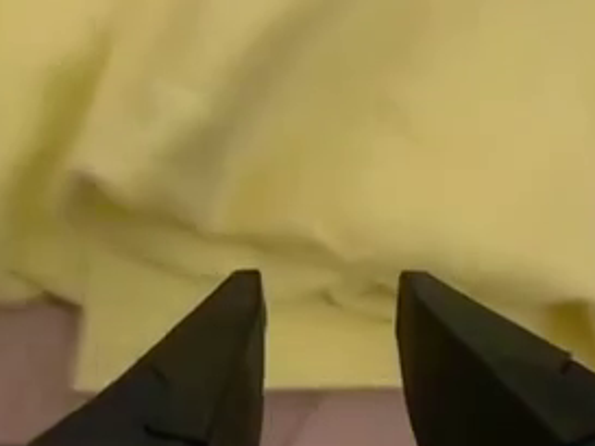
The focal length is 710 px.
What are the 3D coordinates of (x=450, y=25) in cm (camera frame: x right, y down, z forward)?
(4.3, -5.6, 19.8)

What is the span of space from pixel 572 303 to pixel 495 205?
1.43 inches

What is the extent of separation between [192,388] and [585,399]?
3.7 centimetres

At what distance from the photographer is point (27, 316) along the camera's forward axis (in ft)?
0.503

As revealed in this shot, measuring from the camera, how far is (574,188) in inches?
7.83

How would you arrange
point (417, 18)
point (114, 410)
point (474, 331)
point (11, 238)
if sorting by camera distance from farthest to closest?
1. point (417, 18)
2. point (11, 238)
3. point (474, 331)
4. point (114, 410)

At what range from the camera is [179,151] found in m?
0.148

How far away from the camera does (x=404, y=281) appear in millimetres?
103

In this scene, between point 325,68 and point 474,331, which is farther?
point 325,68

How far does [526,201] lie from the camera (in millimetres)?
191

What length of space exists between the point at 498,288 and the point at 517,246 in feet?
0.039

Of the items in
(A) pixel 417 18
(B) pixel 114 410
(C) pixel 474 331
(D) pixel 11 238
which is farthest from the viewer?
(A) pixel 417 18

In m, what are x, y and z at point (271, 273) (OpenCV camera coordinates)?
(-0.006, 0.012, 0.169)

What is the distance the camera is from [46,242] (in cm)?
15.2

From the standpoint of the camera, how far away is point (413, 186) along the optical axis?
18.0 cm

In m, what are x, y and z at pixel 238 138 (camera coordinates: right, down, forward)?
(-0.013, -0.019, 0.159)

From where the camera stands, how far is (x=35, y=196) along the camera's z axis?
0.150m

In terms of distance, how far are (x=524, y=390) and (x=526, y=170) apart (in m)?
0.135

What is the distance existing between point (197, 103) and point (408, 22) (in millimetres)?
74

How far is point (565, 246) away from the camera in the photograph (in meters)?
0.191

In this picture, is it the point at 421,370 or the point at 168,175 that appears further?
the point at 168,175

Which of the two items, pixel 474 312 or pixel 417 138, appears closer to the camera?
pixel 474 312

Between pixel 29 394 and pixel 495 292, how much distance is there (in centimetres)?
11.5
